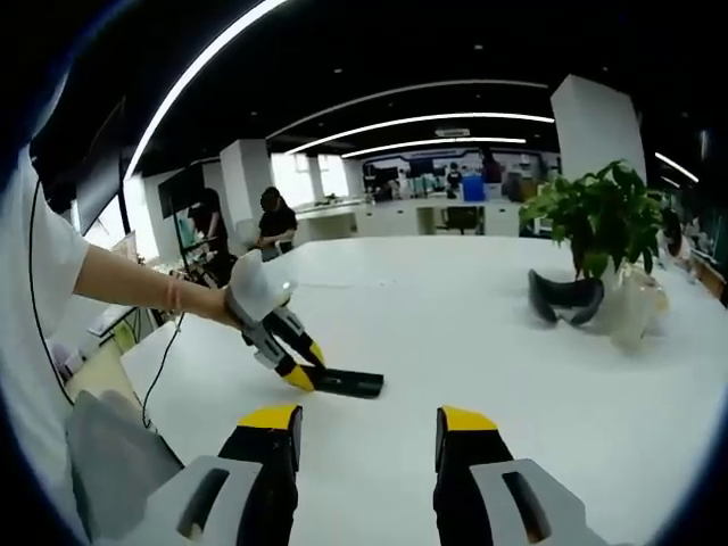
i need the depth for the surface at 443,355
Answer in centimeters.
Looks like 35.7 cm.

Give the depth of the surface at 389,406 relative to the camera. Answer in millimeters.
It's about 286 mm away.

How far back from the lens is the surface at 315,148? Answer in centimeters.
Depth: 436.9 cm.

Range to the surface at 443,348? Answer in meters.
0.373 m.

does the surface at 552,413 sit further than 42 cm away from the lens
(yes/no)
No.

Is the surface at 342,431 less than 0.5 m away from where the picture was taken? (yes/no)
Yes.

